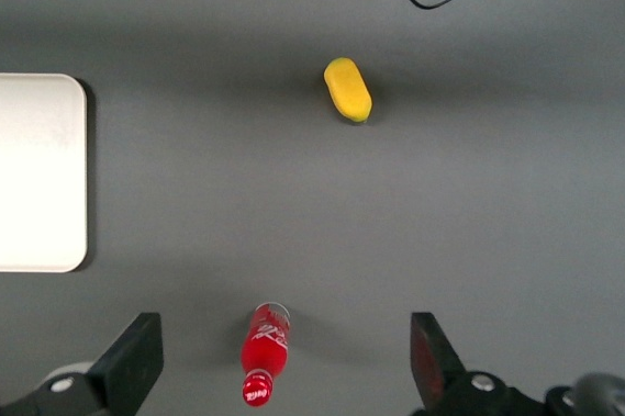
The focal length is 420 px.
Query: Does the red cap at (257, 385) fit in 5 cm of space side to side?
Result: yes
